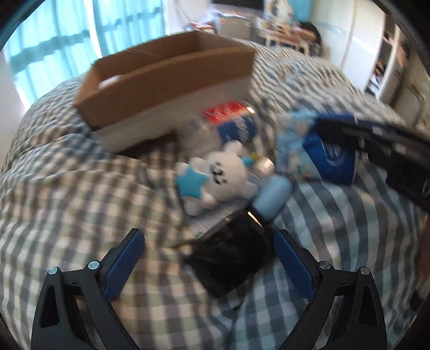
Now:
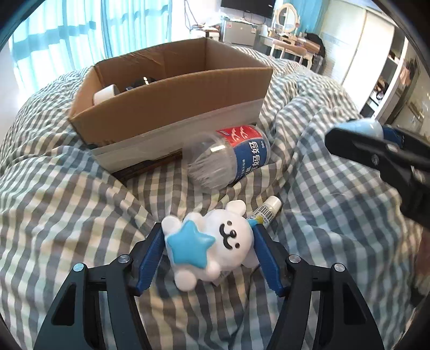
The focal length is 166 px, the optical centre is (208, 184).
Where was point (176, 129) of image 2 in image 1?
[172, 107]
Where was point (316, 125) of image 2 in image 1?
[308, 96]
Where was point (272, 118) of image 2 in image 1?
[265, 96]
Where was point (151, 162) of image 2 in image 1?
[150, 141]
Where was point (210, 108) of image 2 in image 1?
[201, 85]
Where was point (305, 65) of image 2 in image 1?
[302, 52]
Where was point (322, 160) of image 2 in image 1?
hidden
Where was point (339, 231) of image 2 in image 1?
[337, 184]
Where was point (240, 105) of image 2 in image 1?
[229, 82]
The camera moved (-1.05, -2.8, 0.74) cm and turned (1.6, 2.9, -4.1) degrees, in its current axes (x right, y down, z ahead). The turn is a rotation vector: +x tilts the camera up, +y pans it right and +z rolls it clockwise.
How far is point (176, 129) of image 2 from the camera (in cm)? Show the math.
In image 1: (172, 107)
Lens distortion: too large to triangulate
Depth by eye: about 15.5 cm
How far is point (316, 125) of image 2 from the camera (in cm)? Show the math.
In image 1: (308, 96)
Lens distortion: too large to triangulate
Depth by eye: about 18.4 cm
